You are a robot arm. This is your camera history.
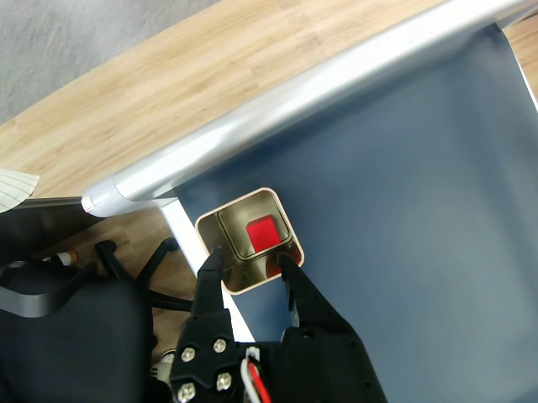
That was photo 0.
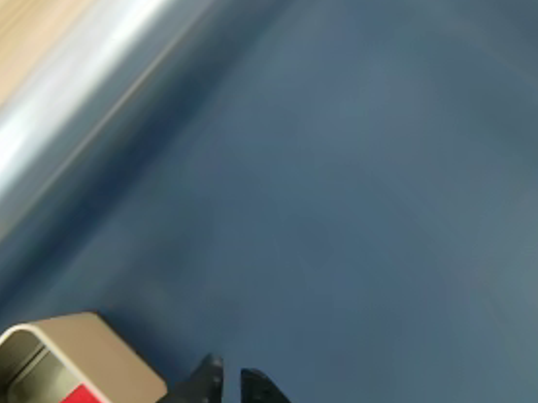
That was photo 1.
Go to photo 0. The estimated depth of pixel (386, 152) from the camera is 0.227 m.
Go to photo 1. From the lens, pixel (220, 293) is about 0.255 m away.
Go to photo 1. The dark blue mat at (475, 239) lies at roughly 0.270 m from the camera.
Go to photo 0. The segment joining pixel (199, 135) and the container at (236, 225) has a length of 0.113 m.
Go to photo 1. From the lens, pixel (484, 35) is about 0.293 m away.
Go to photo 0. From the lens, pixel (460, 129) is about 0.223 m away.
